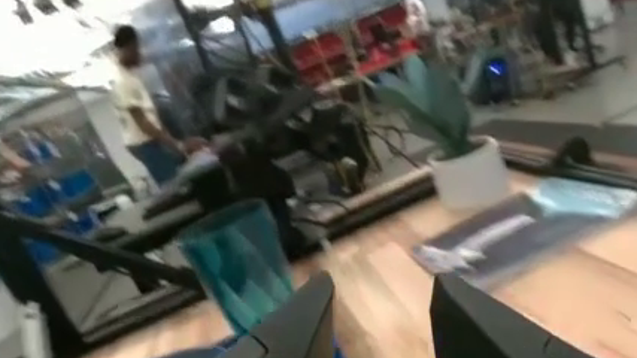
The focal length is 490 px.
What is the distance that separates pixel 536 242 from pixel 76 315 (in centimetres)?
73.1

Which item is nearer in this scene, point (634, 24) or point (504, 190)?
point (504, 190)

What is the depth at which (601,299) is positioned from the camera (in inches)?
14.71

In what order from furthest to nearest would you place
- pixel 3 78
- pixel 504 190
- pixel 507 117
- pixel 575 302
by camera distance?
pixel 507 117, pixel 3 78, pixel 504 190, pixel 575 302

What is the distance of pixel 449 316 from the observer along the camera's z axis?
0.093 metres

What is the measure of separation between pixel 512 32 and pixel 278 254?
15.199ft

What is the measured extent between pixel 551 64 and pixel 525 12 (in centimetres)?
55.0

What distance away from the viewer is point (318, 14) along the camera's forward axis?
394.2 centimetres

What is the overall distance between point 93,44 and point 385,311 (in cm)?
404.4

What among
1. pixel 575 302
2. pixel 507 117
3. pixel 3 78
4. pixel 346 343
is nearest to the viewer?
pixel 575 302

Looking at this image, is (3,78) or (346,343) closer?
(346,343)

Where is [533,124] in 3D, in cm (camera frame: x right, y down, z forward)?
(171.8, -43.2, 381.9)

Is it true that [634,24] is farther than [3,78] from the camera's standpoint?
Yes

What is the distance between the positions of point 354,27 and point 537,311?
389.2 centimetres

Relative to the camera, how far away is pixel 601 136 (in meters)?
3.121

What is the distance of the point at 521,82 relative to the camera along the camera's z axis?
4575mm

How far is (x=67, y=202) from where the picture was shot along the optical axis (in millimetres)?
4014

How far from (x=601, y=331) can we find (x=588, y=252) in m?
0.120

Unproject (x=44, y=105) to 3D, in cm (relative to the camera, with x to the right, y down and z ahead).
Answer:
(-217.4, -57.9, 393.0)

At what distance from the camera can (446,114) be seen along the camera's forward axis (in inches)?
25.54

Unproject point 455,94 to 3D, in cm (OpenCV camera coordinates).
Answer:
(18.3, -11.1, 64.5)

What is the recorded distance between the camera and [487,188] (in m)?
0.651

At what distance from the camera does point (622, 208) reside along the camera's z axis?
0.477 meters
